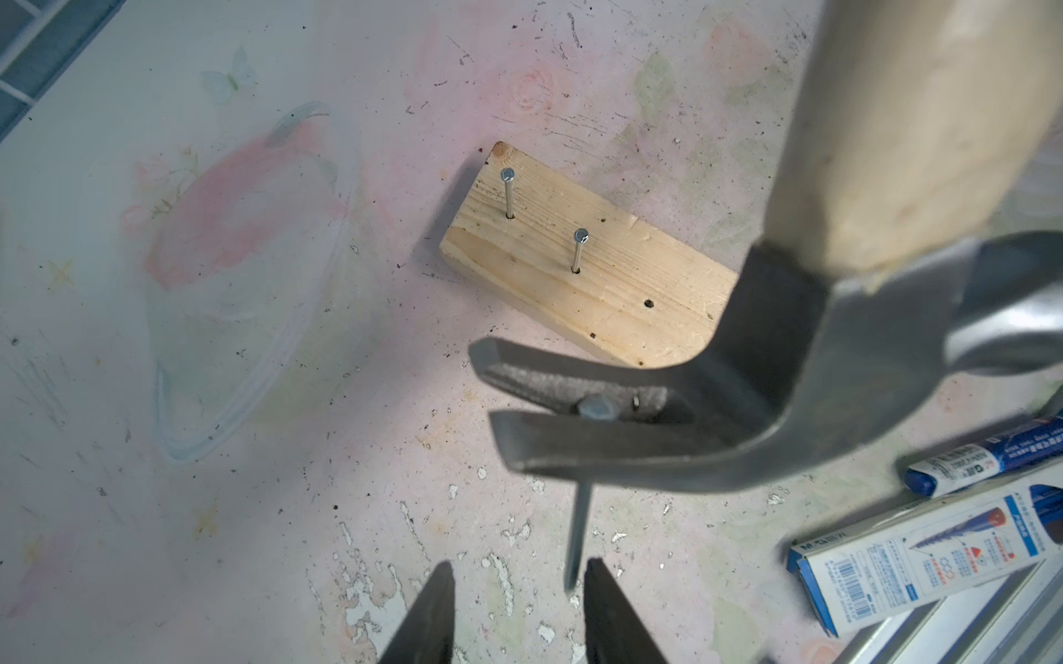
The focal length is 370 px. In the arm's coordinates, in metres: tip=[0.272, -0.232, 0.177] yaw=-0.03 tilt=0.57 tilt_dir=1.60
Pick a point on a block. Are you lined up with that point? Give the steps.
Block: pixel (588, 275)
Going straight down, the gripper lands at: (530, 458)
Error right in the image ≈ 0.038 m
Error up in the image ≈ 0.109 m
Image right, in the arm's axes = (cos(yaw), sin(yaw)) = (cos(-0.03), sin(-0.03)) = (1.000, -0.030)
Image up, in the arm's axes = (-sin(yaw), cos(yaw)) = (0.030, 1.000)
Move = error right × image right + error up × image up = 0.038 × (1.000, -0.030) + 0.109 × (0.030, 1.000) = (0.041, 0.108) m
Target = tip + move = (0.272, -0.232) + (0.041, 0.108) = (0.313, -0.124) m
Length of the move = √(0.041² + 0.108²) = 0.116 m
Lined up (within 0.02 m)? 0.116 ≥ 0.02, so no
